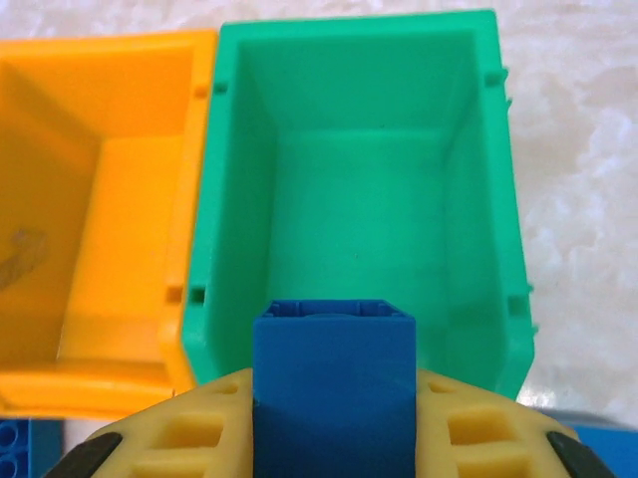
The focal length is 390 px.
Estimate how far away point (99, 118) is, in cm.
24.2
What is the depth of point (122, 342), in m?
0.222
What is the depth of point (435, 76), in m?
0.195
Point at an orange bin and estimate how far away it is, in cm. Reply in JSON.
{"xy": [100, 198], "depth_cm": 25.0}
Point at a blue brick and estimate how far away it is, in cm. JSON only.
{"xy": [334, 367], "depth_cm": 7.1}
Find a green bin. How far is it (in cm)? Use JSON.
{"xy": [363, 40], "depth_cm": 17.4}
